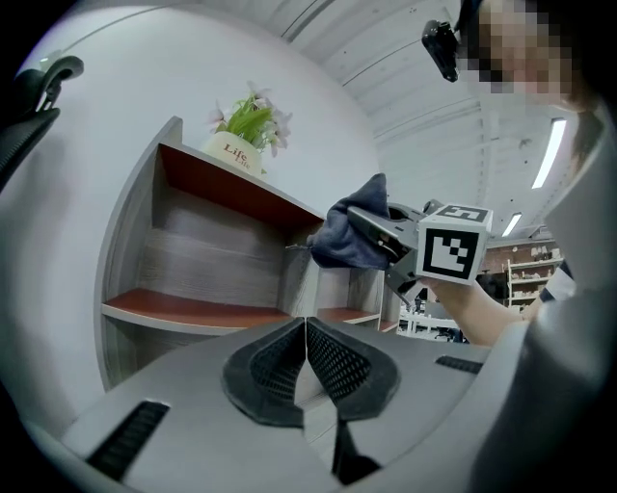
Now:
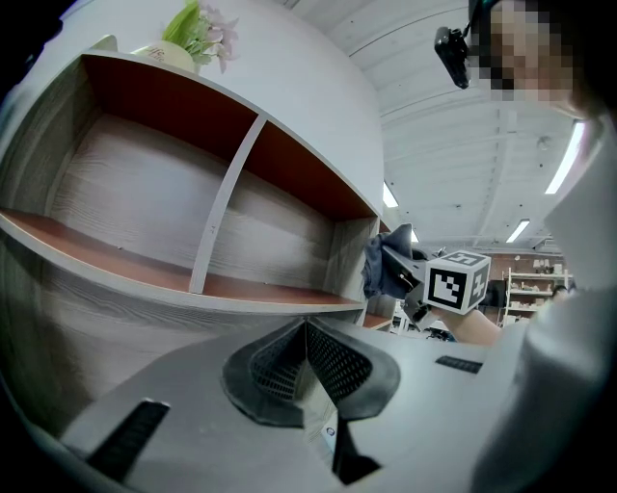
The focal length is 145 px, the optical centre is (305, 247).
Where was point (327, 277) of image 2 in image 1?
[350, 298]
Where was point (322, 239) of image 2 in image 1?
[345, 270]
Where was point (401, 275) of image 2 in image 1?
moved
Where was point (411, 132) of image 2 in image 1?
[403, 149]
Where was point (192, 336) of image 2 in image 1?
hidden
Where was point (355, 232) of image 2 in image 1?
hidden
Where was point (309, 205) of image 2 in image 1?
hidden
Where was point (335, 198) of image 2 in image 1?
hidden
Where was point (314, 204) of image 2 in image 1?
hidden
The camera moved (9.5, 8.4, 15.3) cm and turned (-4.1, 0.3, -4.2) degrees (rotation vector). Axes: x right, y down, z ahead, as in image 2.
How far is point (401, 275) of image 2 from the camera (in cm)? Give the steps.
Match in image 1: it moved, so can't triangulate
Depth by eye ≈ 23.7 cm
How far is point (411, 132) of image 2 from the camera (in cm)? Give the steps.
Match in image 1: (403, 149)
Lens distortion: too large to triangulate
Depth by eye ≈ 119.0 cm
